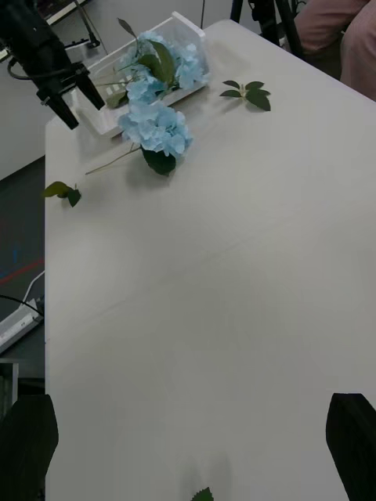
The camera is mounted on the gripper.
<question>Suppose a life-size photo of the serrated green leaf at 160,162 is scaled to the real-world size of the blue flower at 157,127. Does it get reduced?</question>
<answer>no</answer>
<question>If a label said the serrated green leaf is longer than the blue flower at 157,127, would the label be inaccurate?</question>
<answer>yes</answer>
